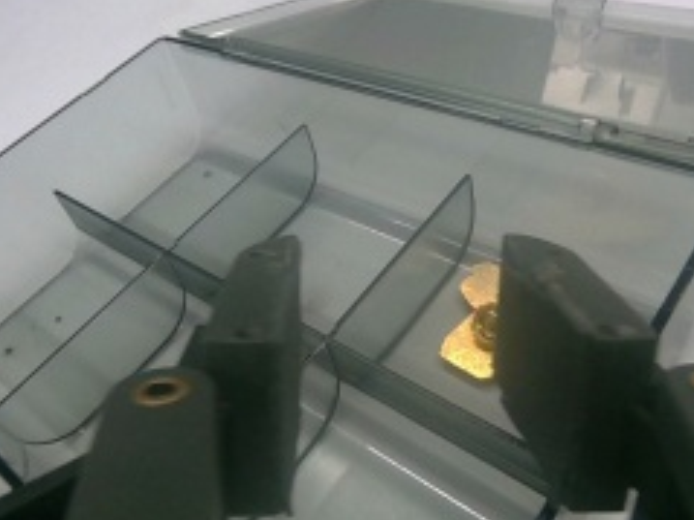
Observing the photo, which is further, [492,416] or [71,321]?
[71,321]

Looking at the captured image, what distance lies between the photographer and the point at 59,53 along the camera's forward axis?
341 millimetres

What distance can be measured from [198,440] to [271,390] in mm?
14

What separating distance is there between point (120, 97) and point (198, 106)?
3.0 centimetres

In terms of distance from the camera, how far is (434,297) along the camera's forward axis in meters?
0.168

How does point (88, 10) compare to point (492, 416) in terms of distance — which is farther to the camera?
point (88, 10)

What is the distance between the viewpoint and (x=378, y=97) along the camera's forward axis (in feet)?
0.545

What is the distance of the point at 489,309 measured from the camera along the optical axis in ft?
0.526

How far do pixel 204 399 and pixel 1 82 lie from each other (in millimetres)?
326

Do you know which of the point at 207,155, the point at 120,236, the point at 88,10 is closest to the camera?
the point at 120,236

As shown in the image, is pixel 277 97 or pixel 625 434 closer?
pixel 625 434

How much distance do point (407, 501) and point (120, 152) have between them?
0.488 feet

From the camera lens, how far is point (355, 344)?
14.6 cm

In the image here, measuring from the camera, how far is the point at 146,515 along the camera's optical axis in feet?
0.181

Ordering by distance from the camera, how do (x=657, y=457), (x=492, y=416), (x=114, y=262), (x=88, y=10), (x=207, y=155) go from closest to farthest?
1. (x=657, y=457)
2. (x=492, y=416)
3. (x=114, y=262)
4. (x=207, y=155)
5. (x=88, y=10)

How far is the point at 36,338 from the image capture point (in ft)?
0.636

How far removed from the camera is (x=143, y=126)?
21.7 cm

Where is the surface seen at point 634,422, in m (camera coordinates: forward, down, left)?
(0.069, 0.018, -0.032)

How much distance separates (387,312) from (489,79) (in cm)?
11.9

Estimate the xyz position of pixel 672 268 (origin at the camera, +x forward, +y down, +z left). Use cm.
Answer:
(15.8, 0.2, -8.2)

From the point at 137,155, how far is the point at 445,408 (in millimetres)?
149

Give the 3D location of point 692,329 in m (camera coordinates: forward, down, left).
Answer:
(0.148, 0.017, -0.082)

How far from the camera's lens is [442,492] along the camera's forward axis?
132mm
